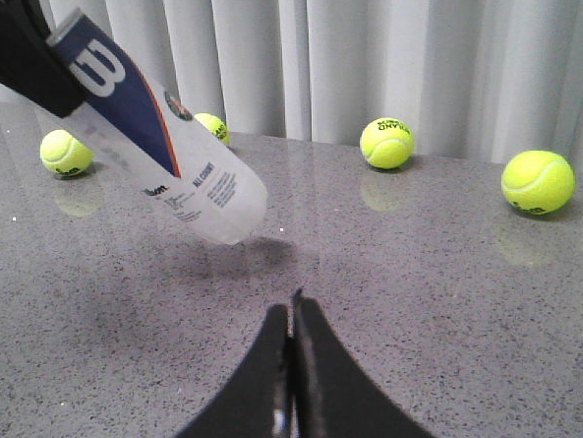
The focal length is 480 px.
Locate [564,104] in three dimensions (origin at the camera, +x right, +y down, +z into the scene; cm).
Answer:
(34.0, -14.2, 60.9)

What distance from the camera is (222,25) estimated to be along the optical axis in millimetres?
737

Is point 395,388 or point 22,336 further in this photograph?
point 22,336

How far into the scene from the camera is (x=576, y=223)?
50.7 centimetres

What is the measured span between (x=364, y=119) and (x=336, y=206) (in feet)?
0.72

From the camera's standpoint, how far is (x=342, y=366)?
0.08 meters

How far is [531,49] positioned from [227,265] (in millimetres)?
439

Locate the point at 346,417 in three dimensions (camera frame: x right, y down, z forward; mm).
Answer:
(8, 28, 69)

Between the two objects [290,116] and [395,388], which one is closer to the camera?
[395,388]

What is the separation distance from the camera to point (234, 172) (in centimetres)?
40.3

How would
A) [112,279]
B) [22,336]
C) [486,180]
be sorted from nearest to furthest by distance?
[22,336]
[112,279]
[486,180]

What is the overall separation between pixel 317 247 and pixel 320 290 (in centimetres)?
7.2

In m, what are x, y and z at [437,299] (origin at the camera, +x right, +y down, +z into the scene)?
(0.123, 0.067, 0.411)

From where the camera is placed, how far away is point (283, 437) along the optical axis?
0.07 meters

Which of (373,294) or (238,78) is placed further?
(238,78)

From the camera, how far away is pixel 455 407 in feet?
1.04

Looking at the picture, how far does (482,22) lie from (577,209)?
0.26m

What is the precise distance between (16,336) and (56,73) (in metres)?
0.22

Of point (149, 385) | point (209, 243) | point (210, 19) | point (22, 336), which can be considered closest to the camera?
point (149, 385)

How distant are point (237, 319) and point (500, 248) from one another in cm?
26.3

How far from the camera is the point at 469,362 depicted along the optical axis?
35.0 centimetres

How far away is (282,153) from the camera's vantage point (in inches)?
28.95

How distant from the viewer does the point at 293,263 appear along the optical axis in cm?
47.0
